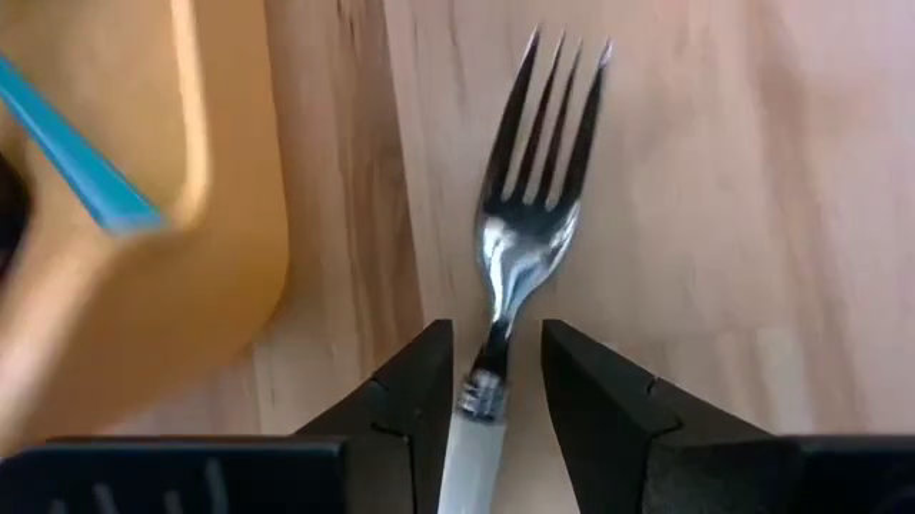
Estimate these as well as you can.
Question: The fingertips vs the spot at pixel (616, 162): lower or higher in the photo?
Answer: lower

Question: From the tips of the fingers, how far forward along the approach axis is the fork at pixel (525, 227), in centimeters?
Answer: around 1.4cm

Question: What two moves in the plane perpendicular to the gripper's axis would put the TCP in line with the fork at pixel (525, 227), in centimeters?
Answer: 0.6cm right, 2.4cm up

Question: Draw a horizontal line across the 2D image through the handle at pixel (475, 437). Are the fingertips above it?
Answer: yes

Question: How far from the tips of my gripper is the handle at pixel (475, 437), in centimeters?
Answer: around 2.4cm

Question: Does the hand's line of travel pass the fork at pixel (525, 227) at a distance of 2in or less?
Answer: yes

